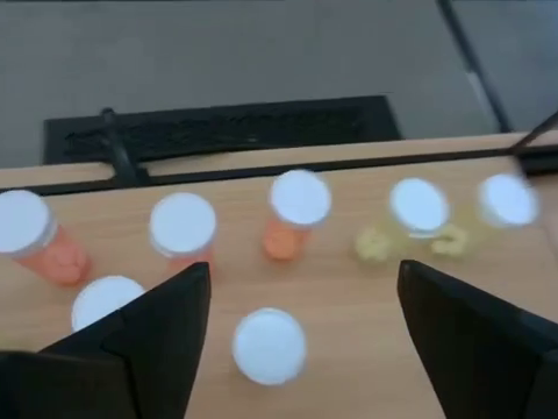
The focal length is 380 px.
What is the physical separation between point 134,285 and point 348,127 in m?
0.606

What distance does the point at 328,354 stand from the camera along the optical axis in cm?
19.8

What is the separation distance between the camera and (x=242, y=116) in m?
0.666

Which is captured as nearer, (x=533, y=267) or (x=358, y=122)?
(x=533, y=267)

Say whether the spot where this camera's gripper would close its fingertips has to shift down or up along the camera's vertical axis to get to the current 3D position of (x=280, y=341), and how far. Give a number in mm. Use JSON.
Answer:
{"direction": "down", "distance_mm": 28}

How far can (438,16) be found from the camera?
1738 mm

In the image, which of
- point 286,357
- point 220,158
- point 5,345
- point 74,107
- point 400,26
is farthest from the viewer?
point 400,26

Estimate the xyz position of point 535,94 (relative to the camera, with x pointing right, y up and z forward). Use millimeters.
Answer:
(1074, 481, 1597)

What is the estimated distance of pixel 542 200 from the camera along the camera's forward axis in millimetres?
320

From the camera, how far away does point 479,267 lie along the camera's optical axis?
0.763 ft

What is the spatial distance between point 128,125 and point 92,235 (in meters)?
0.470

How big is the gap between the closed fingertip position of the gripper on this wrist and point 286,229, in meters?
0.065

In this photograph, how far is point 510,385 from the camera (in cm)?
6.4

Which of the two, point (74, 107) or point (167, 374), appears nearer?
point (167, 374)

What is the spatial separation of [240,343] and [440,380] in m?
0.071

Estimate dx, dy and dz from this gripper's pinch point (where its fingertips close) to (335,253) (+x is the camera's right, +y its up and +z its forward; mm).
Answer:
(26, -6, 114)

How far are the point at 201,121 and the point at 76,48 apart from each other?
1061mm

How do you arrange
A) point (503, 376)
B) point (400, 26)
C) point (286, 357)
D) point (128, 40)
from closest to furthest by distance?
point (503, 376) < point (286, 357) < point (128, 40) < point (400, 26)

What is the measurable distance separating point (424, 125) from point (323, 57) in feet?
1.575

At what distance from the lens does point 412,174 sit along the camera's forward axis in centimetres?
25.6

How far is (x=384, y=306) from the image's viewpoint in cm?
21.3

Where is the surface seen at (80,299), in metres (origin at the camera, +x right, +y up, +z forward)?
(-0.072, -0.033, 0.134)

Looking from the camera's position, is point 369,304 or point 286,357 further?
point 369,304

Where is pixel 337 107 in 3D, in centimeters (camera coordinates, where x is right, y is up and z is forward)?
(10.9, 19.0, 70.7)

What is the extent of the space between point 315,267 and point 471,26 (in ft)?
6.405

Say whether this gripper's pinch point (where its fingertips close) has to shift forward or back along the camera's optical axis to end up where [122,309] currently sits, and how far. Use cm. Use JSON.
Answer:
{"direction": "back", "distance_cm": 3.5}

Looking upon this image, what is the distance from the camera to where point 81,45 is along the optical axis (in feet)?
4.546
